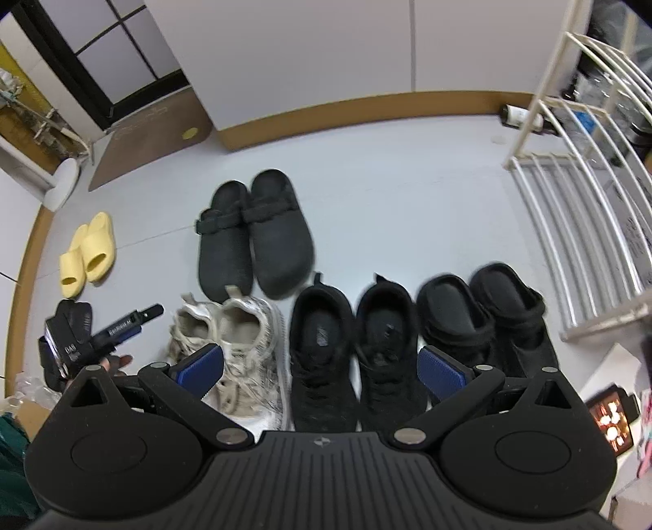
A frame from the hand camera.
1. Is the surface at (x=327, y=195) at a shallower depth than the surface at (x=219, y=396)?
no
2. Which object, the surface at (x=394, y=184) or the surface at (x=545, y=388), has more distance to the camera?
the surface at (x=394, y=184)
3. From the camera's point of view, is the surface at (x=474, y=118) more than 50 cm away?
yes
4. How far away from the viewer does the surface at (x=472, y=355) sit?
39.0 cm
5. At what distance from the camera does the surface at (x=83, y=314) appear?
62.0 cm
